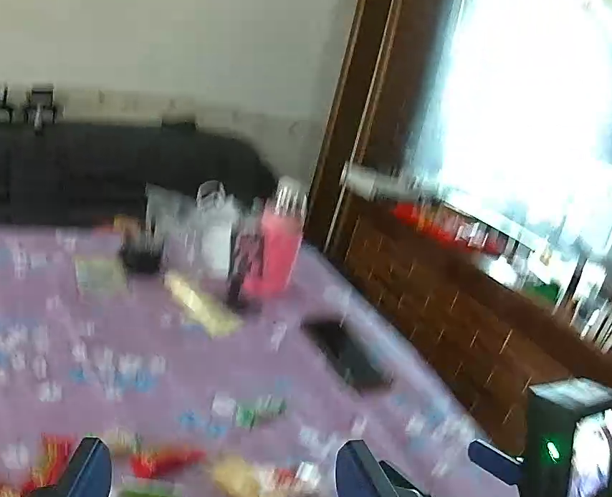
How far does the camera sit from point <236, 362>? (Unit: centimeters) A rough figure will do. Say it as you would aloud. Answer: fifty-six centimetres
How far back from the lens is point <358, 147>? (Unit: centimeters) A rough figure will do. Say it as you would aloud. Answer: one hundred seventy-three centimetres
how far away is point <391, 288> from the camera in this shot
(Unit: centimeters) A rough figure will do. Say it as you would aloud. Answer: one hundred forty-five centimetres
